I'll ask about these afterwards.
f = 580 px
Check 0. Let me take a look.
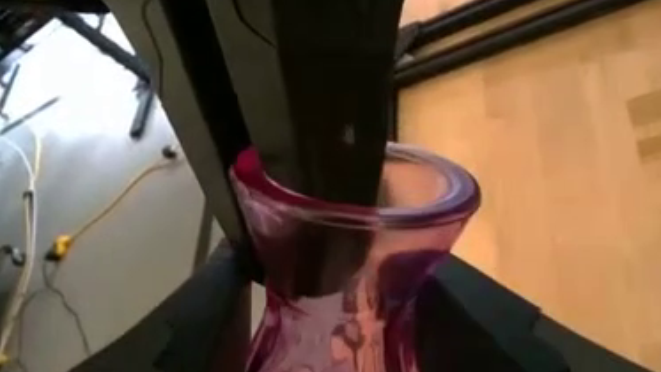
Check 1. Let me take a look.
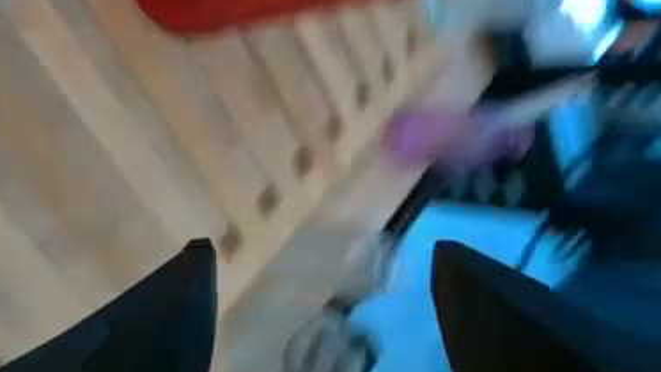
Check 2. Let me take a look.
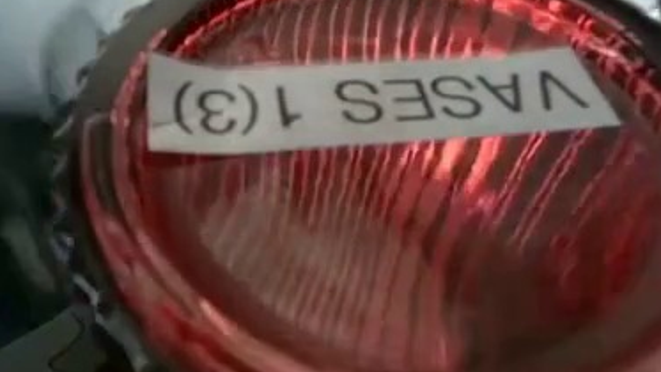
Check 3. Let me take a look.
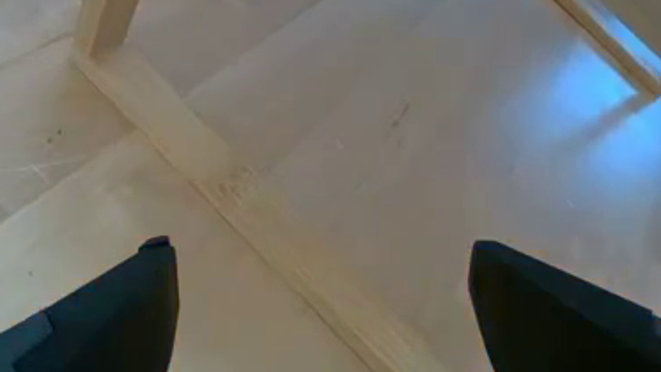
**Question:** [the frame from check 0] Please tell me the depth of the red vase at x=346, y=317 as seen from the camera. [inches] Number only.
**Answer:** 3.3

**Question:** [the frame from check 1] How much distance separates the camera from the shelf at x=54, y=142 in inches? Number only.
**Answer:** 6.9

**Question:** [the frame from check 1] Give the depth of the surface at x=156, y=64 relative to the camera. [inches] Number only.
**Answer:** 7.9

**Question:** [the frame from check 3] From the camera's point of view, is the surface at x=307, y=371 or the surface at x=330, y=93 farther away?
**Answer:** surface at x=330, y=93

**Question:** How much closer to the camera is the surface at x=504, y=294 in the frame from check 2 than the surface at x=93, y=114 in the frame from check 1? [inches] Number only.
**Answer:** 4.3

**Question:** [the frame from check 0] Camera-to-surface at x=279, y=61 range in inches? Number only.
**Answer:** 2.8

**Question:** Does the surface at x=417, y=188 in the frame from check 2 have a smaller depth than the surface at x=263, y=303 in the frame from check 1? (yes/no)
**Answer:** Yes

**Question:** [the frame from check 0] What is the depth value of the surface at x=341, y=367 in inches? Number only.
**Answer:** 3.4

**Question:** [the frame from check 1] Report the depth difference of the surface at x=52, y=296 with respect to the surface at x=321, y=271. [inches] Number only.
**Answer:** -9.4

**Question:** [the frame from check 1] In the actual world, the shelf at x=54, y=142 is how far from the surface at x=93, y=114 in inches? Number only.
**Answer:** 0.6

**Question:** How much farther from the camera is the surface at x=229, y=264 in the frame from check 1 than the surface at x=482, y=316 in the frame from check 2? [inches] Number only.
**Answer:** 6.3

